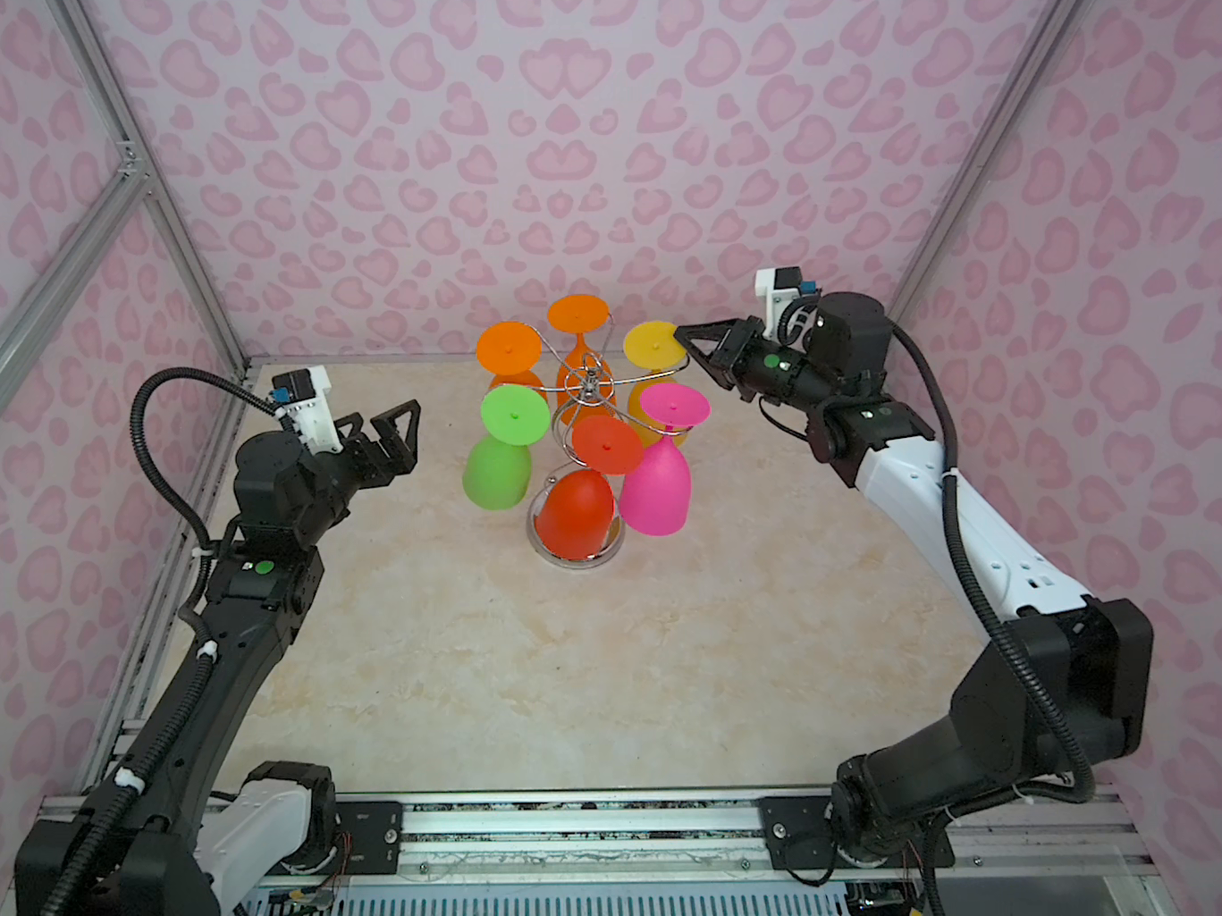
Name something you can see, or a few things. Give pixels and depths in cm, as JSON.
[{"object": "green plastic wine glass", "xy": [514, 417], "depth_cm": 71.3}]
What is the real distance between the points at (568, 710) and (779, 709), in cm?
26.5
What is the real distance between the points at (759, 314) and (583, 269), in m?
0.342
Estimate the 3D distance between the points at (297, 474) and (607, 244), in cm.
69.1
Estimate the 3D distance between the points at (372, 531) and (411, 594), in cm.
12.3
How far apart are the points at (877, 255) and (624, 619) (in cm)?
73.2
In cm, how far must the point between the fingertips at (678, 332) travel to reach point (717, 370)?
9.7
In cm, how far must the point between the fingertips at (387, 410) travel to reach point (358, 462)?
10.3
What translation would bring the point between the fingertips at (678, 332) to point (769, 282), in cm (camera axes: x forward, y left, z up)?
-4.9, -8.8, 4.9
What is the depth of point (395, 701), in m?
0.848
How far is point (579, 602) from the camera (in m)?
0.932
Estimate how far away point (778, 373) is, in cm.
68.6
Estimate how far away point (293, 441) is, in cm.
59.4
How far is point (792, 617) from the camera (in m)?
0.917
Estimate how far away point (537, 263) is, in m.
1.115
